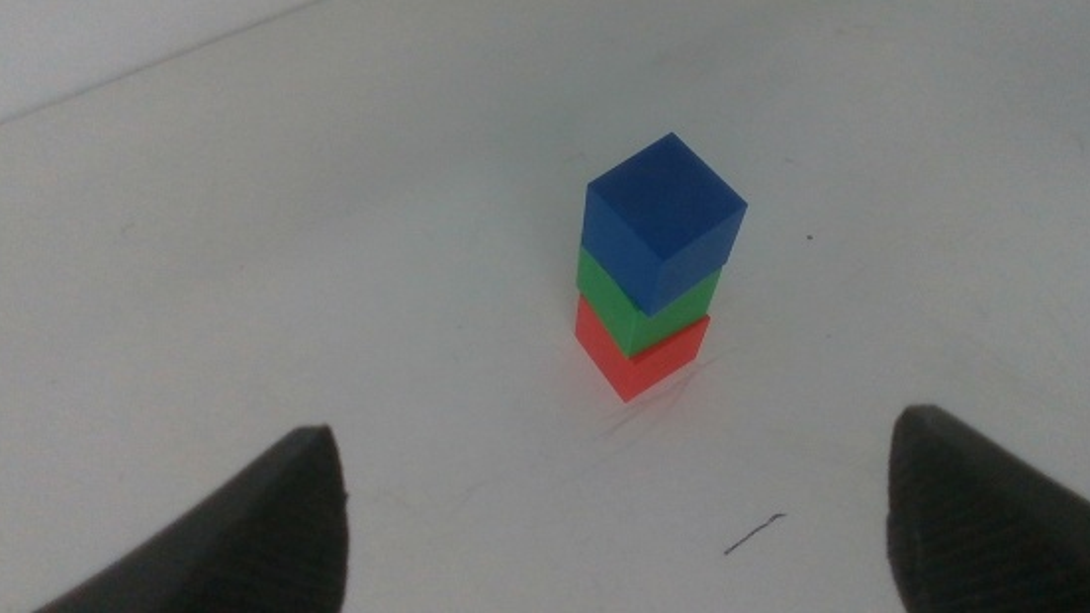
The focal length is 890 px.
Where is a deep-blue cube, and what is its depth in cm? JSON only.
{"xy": [663, 216], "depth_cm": 37.6}
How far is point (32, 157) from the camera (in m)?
0.576
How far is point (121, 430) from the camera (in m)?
0.480
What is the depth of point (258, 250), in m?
0.544
